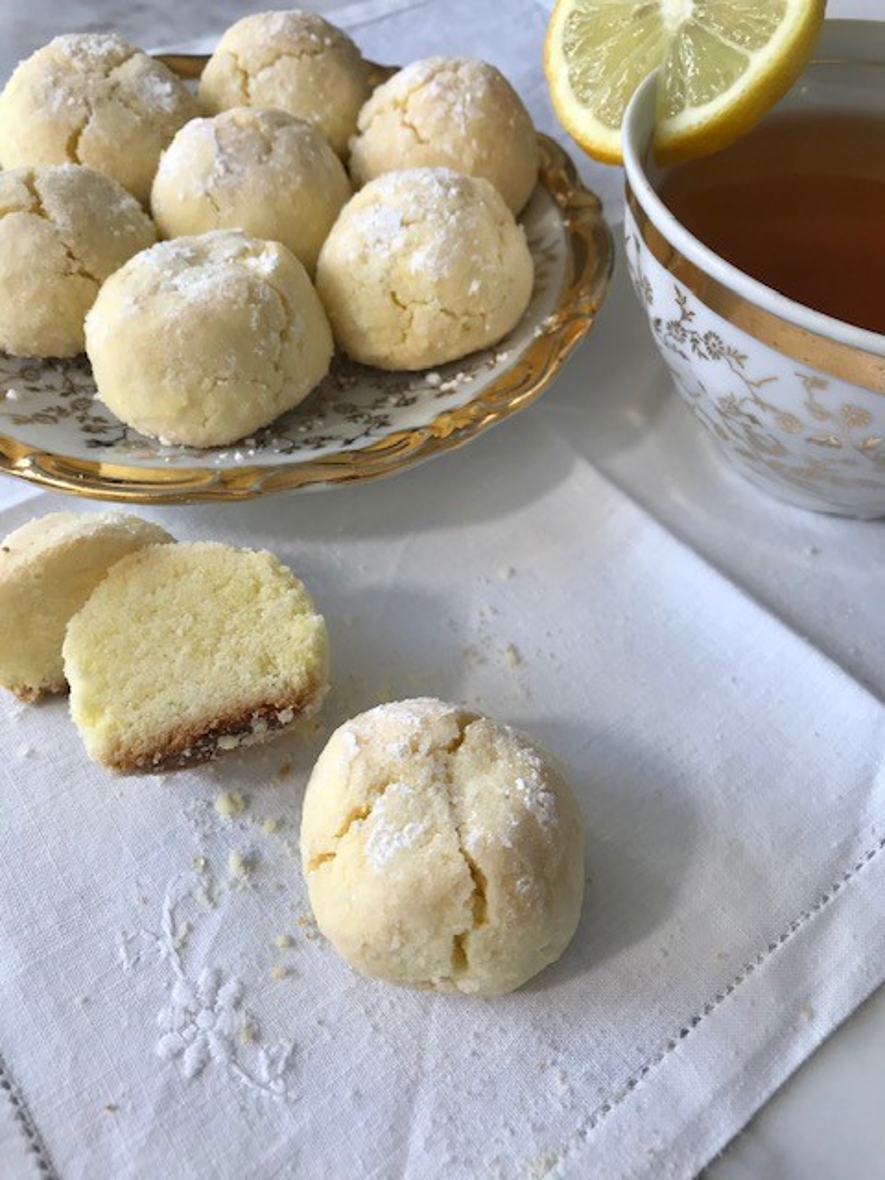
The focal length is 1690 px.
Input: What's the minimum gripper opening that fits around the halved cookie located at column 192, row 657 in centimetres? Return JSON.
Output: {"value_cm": 3.6}
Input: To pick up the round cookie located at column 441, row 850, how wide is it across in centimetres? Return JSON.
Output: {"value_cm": 4.0}
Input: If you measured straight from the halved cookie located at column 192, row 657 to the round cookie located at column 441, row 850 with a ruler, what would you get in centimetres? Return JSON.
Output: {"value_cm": 4.8}
